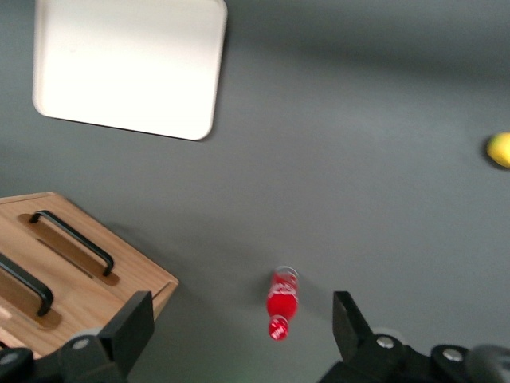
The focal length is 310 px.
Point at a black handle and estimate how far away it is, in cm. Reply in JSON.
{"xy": [8, 265], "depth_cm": 39.7}
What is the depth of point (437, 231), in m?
0.571
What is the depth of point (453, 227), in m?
0.567
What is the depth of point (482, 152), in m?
0.544
